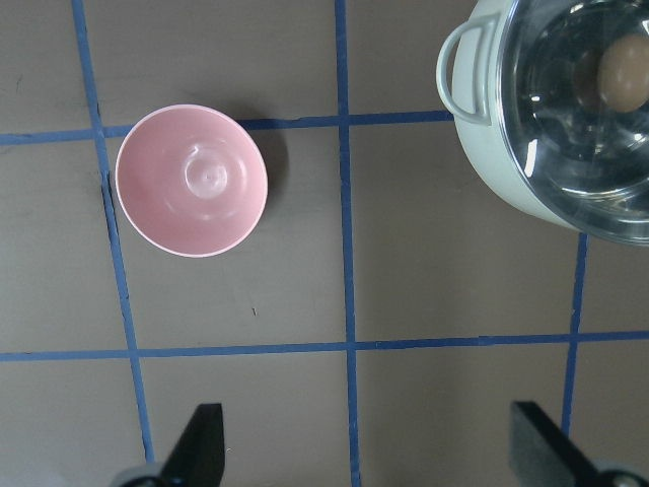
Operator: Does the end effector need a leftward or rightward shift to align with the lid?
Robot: right
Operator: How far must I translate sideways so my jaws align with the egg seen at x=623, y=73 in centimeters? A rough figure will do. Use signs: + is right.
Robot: 22
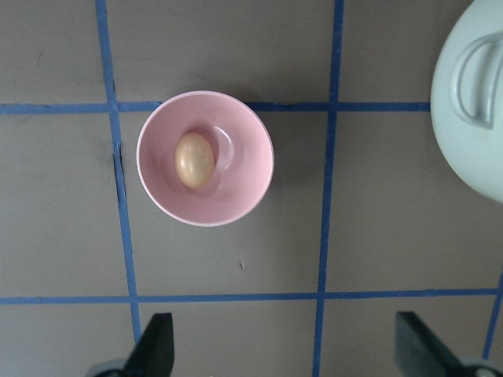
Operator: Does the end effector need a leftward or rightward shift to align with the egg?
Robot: left
